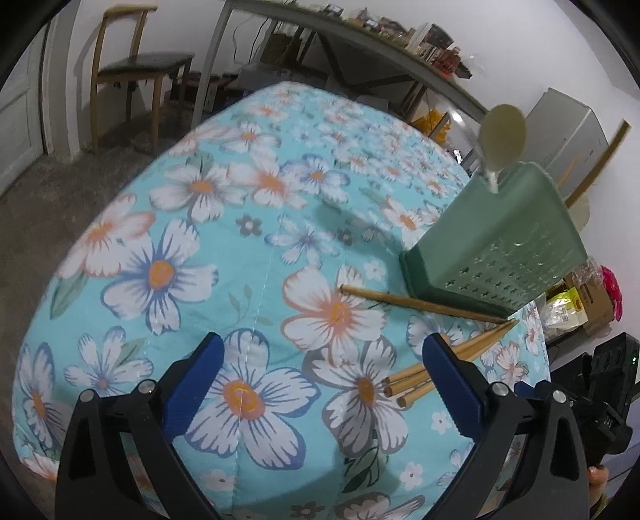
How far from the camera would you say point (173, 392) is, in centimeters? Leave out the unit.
6.2

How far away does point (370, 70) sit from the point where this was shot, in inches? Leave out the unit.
49.3

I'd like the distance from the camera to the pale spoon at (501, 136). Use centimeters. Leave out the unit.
13.5

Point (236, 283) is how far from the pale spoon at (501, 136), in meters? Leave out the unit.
0.223

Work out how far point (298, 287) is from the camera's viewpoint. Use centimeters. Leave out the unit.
14.8

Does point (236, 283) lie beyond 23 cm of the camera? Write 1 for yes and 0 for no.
0

